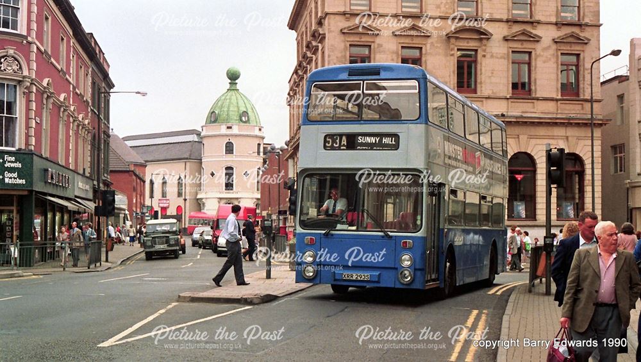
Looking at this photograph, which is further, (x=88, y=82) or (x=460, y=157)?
(x=88, y=82)

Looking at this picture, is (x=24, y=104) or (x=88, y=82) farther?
(x=88, y=82)

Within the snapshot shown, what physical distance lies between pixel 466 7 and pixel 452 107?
3158cm

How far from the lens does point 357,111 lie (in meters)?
15.3

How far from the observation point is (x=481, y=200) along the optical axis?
19500 mm

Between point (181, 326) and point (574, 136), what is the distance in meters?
38.9

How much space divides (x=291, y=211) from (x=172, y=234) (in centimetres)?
2624

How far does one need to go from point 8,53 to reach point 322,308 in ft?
70.3

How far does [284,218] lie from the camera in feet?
237

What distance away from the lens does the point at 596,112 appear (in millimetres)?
46875

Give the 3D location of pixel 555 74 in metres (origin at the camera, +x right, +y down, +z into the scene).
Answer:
(13.65, -6.18, 46.62)

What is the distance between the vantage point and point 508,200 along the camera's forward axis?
151 feet

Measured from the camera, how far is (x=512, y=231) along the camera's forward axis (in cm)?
3294

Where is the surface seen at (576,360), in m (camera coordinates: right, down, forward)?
(2.29, 1.61, 7.18)

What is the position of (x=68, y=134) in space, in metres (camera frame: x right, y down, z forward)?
(-12.86, -2.36, 41.00)

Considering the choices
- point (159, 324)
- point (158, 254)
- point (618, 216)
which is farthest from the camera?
point (618, 216)

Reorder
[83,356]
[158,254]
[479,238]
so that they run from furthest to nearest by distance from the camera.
[158,254]
[479,238]
[83,356]

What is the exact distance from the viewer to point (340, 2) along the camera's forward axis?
45688 mm

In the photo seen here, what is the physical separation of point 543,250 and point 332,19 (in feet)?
91.8

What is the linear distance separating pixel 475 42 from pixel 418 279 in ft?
111

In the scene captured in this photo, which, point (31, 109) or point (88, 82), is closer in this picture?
point (31, 109)

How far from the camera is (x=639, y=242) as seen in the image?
10.8 meters

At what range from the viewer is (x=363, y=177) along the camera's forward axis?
15.0 m
